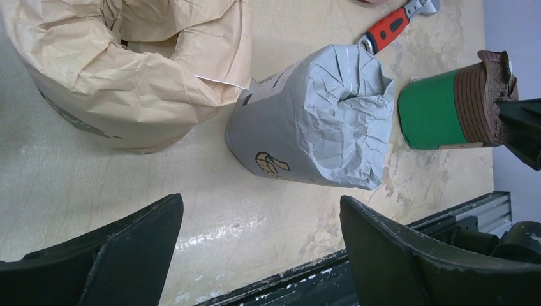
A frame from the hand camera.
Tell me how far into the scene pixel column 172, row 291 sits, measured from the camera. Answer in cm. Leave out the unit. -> 24.3
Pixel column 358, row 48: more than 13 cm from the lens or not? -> Yep.
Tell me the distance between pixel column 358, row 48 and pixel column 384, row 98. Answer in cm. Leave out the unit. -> 4.5
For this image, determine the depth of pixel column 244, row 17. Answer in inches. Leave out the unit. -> 5.6
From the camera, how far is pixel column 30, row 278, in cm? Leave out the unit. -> 5.4
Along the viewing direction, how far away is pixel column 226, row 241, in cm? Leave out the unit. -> 27.2
